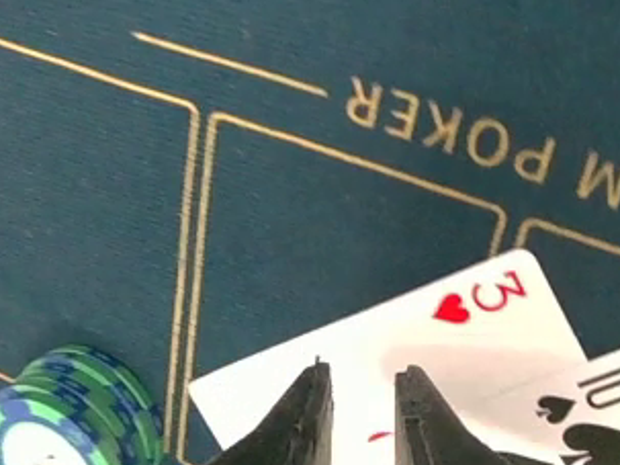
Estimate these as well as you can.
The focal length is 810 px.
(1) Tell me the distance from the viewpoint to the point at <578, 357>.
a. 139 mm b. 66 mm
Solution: a
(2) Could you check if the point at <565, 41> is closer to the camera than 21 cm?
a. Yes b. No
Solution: a
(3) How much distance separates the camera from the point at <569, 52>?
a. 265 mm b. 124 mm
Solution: b
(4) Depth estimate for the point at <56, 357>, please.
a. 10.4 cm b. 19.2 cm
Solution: b
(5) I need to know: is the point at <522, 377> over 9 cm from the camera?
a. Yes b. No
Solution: a
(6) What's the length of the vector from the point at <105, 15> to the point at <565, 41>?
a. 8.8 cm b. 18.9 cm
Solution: a
